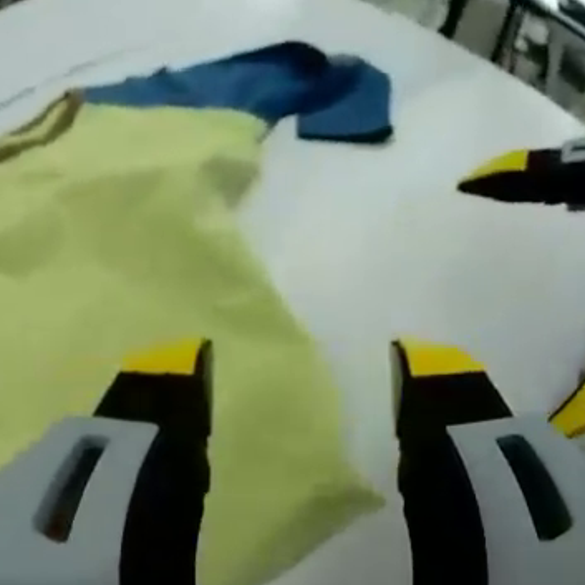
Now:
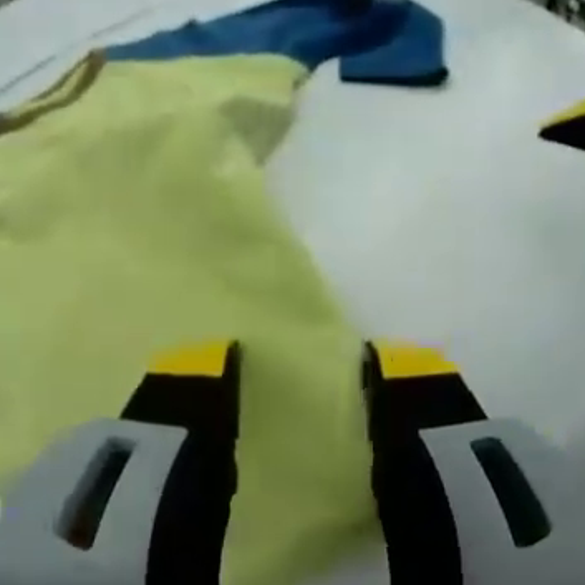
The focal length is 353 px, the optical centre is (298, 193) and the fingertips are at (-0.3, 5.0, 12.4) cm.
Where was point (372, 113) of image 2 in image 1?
[325, 168]
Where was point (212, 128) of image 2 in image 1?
[185, 177]
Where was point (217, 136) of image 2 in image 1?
[189, 185]
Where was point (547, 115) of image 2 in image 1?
[468, 170]
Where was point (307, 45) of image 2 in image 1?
[268, 102]
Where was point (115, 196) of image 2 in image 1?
[101, 236]
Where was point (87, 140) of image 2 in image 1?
[67, 180]
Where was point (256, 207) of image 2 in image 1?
[233, 252]
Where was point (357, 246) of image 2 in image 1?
[315, 284]
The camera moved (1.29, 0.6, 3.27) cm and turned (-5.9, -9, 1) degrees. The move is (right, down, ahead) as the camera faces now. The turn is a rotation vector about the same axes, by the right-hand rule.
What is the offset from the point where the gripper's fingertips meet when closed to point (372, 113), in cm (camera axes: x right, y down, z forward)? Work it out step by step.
Match in image 1: (325, 168)
Lens distortion: too large to triangulate
Depth by eye ≈ 22.7 cm
Right of the camera ≈ 4.9 cm
Down from the camera ≈ -5.3 cm
From the fingertips = (right, down, depth) − fingertips = (4.9, -5.3, 22.7) − (-0.3, 5.0, 12.4) = (5.2, -10.3, 10.3) cm
Would closing now pinch that exact spot? no
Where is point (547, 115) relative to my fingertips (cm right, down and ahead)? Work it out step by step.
Match in image 1: (468, 170)
Lens distortion: too large to triangulate
Depth by eye ≈ 22.9 cm
Right of the camera ≈ 20.2 cm
Down from the camera ≈ -6.4 cm
From the fingertips = (right, down, depth) − fingertips = (20.2, -6.4, 22.9) − (-0.3, 5.0, 12.4) = (20.5, -11.4, 10.5) cm
Would closing now pinch that exact spot? no
